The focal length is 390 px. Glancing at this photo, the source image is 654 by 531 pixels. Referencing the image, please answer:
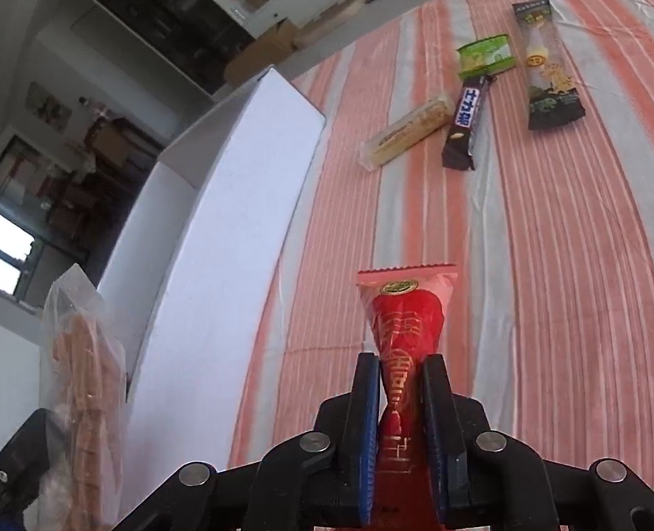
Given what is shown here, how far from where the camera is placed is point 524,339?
0.194 metres

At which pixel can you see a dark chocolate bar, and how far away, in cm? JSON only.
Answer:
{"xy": [467, 120], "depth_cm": 28.0}

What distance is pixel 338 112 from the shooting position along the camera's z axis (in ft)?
1.536

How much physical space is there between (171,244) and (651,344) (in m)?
0.638

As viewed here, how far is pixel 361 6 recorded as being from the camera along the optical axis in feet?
7.309

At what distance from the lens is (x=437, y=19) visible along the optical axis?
43.1 centimetres

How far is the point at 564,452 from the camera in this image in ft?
0.495

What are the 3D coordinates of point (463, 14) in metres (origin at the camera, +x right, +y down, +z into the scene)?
(0.158, -0.316, 0.397)

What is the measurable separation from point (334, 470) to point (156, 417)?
0.883 ft

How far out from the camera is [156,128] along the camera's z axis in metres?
4.094

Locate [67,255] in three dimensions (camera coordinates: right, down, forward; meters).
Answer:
(-3.385, -0.117, 4.273)

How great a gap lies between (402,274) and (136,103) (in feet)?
15.709

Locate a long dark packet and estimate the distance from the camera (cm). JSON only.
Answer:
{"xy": [549, 66], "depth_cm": 24.8}

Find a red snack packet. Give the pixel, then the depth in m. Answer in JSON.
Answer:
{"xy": [403, 318], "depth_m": 0.121}

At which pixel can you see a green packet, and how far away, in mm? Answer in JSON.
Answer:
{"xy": [486, 56], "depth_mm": 315}

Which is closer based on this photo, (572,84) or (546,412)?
(546,412)

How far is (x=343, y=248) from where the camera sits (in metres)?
0.337

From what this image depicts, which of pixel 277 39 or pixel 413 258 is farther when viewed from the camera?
pixel 277 39

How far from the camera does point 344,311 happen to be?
0.985 ft

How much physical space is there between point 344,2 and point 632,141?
9.199 feet

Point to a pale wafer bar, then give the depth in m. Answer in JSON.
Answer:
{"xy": [409, 130], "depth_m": 0.325}
